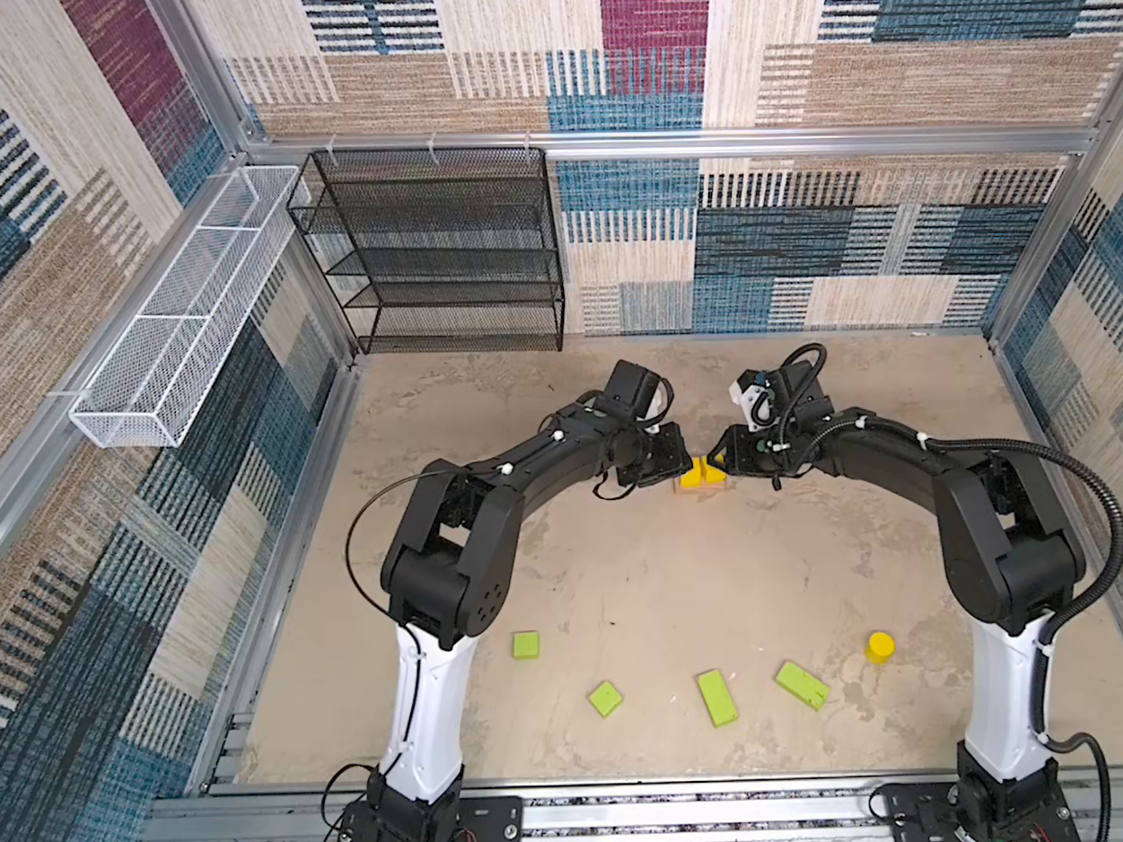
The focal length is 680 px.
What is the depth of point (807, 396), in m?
0.82
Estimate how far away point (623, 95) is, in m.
0.92
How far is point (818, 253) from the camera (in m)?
1.14
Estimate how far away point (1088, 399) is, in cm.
102.9
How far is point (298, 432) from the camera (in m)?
1.12
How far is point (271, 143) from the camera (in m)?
0.94
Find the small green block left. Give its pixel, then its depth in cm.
(526, 644), 87.3 cm
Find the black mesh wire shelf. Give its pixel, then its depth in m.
(421, 249), 1.122 m
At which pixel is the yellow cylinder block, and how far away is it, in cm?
(881, 644), 86.1 cm
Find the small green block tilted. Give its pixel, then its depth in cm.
(604, 698), 83.4 cm
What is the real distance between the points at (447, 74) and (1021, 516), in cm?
84.5
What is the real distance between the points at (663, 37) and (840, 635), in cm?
80.1
